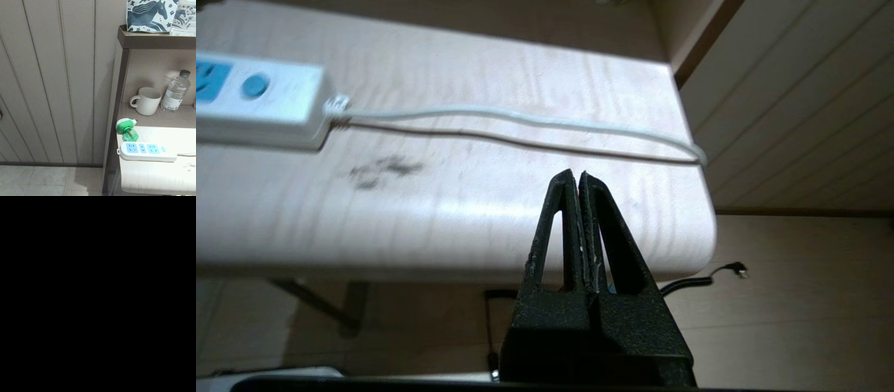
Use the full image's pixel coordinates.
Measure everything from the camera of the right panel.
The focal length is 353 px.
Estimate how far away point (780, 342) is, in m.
1.157
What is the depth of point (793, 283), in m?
1.258
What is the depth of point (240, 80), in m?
0.225
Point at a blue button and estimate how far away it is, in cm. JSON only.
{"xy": [255, 85], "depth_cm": 22.3}
